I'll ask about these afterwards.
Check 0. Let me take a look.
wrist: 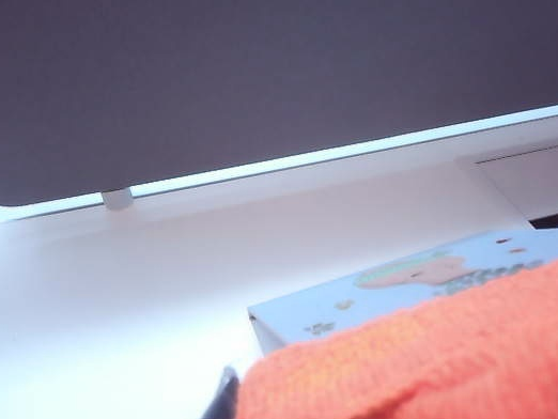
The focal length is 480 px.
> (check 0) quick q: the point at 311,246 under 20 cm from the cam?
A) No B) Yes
A
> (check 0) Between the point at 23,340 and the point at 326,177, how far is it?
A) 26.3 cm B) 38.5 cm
A
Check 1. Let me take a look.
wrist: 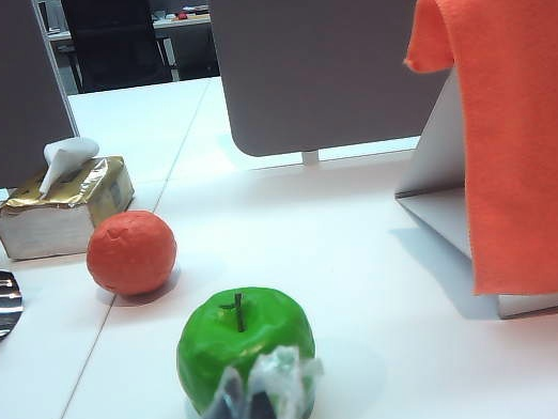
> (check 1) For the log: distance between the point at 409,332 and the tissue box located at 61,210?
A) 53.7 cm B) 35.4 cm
B
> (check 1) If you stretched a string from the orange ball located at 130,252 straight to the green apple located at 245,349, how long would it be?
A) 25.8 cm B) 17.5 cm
B
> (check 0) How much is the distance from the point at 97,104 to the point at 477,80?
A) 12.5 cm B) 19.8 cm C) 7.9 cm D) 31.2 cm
D
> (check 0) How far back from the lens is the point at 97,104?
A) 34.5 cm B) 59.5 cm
A
